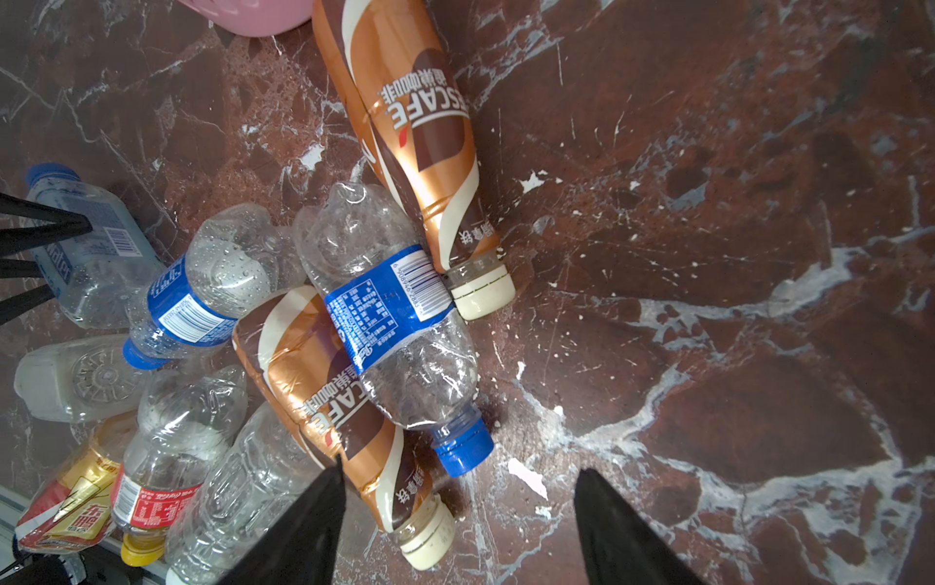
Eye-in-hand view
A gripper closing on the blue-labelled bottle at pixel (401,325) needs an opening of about 2 inches.
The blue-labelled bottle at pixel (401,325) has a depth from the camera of 7 inches.
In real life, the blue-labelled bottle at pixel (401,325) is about 6 inches long.
